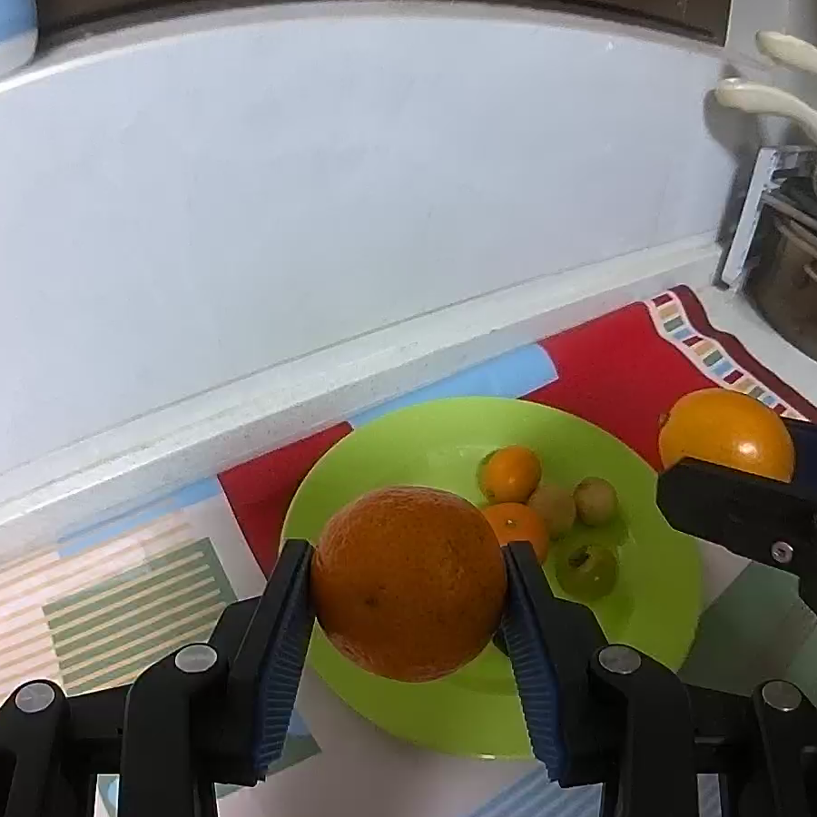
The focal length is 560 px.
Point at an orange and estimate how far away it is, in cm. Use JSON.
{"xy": [405, 565], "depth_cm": 9.5}
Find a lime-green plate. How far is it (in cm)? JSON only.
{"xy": [466, 712], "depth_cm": 21.3}
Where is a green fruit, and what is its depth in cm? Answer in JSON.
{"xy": [586, 573], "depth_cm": 25.0}
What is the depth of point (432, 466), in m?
0.32
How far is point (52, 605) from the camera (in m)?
0.24
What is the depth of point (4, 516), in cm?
24.2
